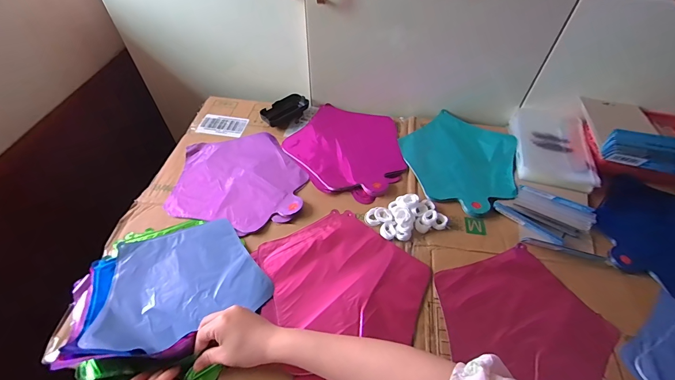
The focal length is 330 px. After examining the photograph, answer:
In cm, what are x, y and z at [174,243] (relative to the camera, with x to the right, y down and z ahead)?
(-25.9, 8.6, 52.6)

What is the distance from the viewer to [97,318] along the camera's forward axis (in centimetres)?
44.8

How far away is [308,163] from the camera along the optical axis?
65.7 centimetres

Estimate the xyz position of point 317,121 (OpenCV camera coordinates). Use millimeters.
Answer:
(-45, -150, 726)

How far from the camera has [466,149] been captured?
27.33 inches

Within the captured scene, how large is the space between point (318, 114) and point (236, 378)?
1.754ft

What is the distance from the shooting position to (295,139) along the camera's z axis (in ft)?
2.269

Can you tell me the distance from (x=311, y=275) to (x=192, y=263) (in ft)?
0.607

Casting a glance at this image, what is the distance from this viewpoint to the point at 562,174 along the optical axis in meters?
0.665

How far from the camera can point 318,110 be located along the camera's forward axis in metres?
0.770

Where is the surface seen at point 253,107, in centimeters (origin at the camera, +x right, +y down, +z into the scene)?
(-19.7, -19.3, 77.5)

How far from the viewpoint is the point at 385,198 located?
0.608 meters

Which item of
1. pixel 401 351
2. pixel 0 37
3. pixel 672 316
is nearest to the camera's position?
pixel 401 351

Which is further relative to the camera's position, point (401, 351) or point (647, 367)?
point (647, 367)

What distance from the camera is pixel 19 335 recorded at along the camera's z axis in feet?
3.617

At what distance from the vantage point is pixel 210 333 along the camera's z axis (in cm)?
39.3

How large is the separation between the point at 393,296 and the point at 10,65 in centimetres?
93.5

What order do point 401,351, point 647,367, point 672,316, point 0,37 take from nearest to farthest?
point 401,351 → point 647,367 → point 672,316 → point 0,37

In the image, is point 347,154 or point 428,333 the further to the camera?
point 347,154

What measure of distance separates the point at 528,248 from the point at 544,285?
63 millimetres

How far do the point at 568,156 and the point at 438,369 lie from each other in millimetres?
574

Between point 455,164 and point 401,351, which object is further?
point 455,164

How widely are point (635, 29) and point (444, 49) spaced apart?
0.422 metres
